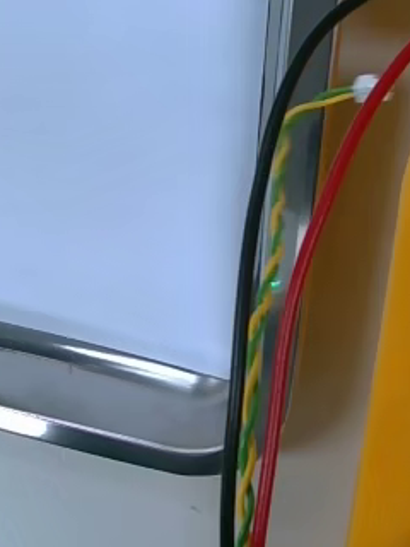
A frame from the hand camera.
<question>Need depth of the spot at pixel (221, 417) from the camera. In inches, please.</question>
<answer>~8.7 in</answer>
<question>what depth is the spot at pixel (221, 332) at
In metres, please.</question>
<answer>~0.226 m</answer>
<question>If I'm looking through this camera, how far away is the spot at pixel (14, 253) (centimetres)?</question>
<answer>~24.3 cm</answer>
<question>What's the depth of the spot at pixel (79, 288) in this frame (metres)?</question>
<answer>~0.239 m</answer>
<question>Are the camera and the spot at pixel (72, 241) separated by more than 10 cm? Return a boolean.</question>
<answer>true</answer>
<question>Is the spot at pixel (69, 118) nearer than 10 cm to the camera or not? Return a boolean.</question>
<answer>false</answer>
